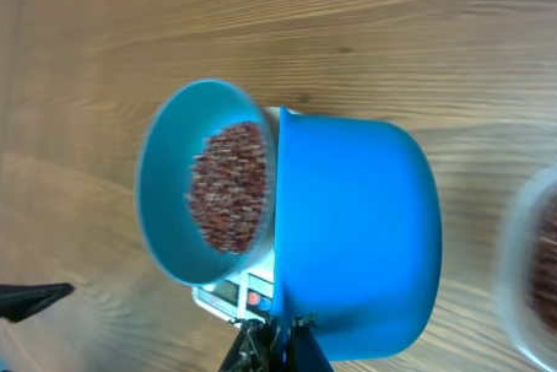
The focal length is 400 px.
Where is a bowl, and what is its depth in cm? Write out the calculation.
Position in the image: (209, 106)
Edges: (204, 80), (204, 284)
Size in the image = 284 - 80 = 204 px
Actual size ≈ 16.7 cm
Depth = focal length * actual size / size in the image = 400 * 16.7 / 204 = 32.7 cm
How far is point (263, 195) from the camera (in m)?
0.339
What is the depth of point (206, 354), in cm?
45.1
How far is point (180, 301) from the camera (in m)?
0.483
